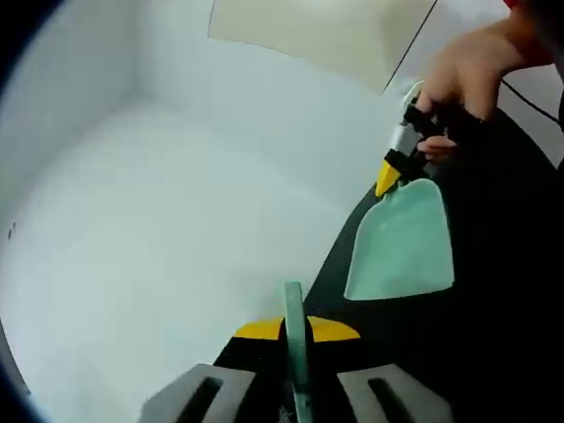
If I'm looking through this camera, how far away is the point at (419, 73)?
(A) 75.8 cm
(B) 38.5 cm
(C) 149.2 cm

(B)

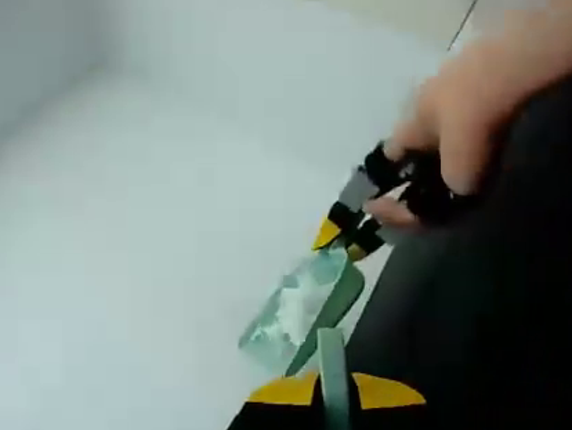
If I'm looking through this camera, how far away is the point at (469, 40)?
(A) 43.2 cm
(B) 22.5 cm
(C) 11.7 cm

(A)

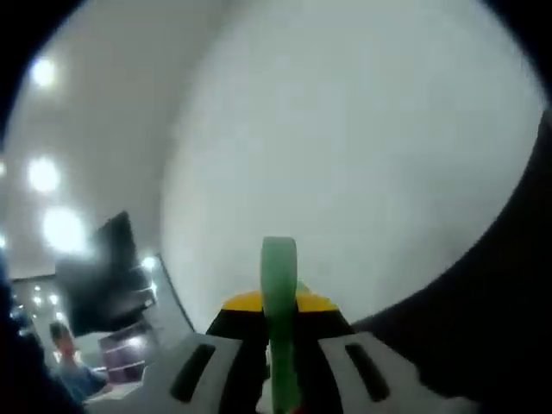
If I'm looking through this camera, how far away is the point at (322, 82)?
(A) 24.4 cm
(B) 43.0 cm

(B)

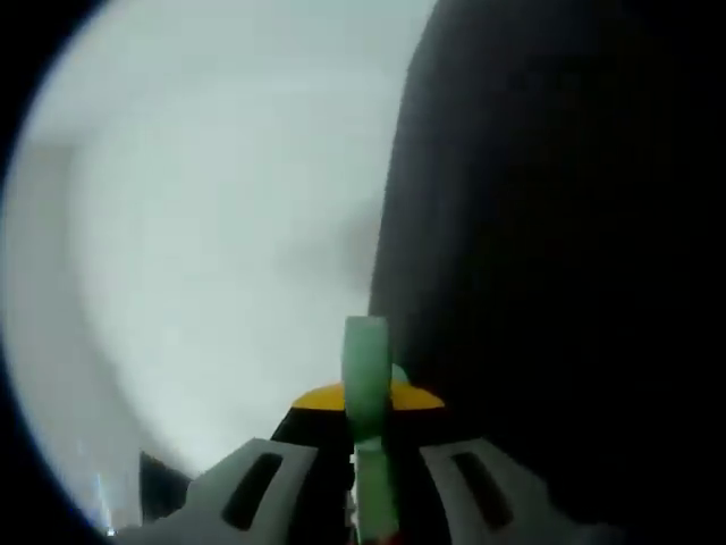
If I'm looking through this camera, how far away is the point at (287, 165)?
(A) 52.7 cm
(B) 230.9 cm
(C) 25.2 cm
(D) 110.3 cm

(A)

